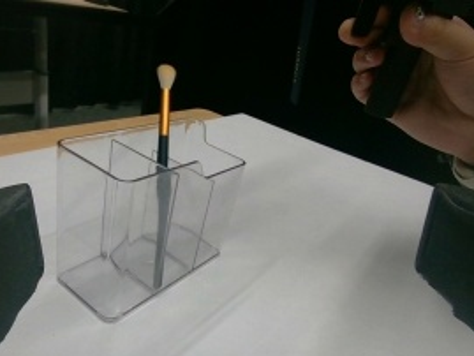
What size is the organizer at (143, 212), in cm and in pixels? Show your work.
True span ≈ 12.5 cm
Edge pixels: (151, 127), (151, 298)
Span in the image = 298 - 127 = 171 px
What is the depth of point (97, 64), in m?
2.521
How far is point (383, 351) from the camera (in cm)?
26.9
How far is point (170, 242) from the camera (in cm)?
25.3
